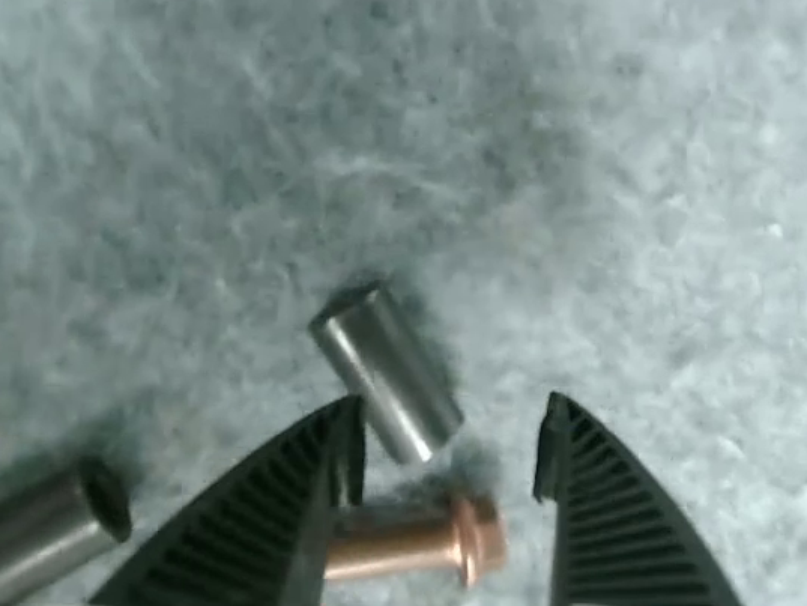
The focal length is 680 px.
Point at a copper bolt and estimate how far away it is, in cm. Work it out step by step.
Position in the image: (463, 539)
Opposite edges: (346, 536), (505, 543)
Apparent span = √((505 − 346)² + (543 − 536)²) = 159 px
Real span ≈ 3.4 cm
Distance from the camera = focal length × real span / apparent span = 680 × 3.4 / 159 = 14.5 cm
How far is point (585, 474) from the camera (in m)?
0.104
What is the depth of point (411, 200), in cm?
14.4
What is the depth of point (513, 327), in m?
0.151
